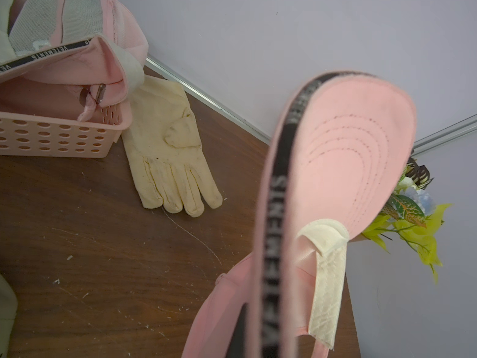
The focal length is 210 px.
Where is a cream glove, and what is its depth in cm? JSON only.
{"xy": [170, 170], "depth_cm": 32.9}
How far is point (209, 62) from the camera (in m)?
0.402
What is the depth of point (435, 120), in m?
0.507
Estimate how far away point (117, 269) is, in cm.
25.0
